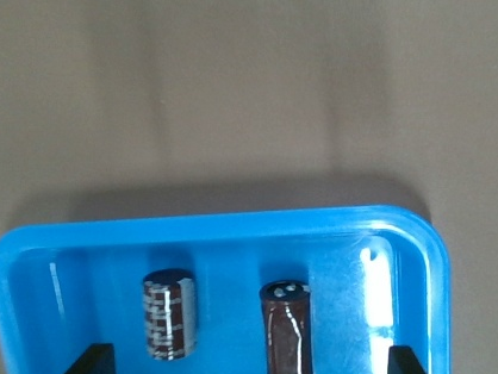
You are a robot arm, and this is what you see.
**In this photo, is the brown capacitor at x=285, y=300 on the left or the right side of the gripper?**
right

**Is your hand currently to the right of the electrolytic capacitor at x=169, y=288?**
Yes

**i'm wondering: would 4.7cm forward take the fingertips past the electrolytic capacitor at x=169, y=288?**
No

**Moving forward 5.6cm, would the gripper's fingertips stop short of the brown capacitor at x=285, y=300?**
Yes

